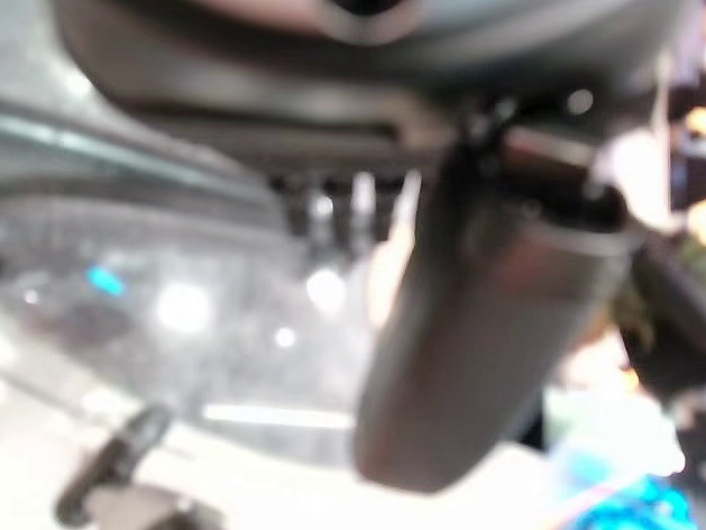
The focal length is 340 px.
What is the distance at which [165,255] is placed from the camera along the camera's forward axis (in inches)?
22.24

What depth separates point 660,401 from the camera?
0.163 meters

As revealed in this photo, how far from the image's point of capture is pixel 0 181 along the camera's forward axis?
0.218 m

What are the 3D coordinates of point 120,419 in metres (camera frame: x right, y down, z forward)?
(-0.362, 0.241, 0.536)

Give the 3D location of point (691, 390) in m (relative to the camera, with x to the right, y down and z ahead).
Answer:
(0.163, 0.060, 0.153)

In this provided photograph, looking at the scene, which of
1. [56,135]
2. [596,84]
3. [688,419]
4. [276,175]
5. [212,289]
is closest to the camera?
[596,84]

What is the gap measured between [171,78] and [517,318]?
2.35 inches

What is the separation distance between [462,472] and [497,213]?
0.065 metres

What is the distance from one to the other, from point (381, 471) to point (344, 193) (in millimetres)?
94

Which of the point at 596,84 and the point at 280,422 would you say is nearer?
the point at 596,84

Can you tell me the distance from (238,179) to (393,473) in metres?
0.242

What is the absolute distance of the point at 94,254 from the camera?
20.75 inches

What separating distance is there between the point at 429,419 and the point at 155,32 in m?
0.077

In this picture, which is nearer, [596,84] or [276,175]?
[596,84]

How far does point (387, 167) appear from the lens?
6.7 cm

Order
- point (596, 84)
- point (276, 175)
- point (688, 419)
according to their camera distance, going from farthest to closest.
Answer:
point (688, 419)
point (276, 175)
point (596, 84)

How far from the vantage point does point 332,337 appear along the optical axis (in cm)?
74.1

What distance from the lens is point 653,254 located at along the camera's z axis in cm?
17.4

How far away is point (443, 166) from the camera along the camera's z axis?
0.200 ft

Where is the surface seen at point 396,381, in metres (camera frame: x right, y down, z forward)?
(0.009, 0.024, 0.069)

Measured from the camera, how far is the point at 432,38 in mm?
41

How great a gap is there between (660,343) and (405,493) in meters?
0.167
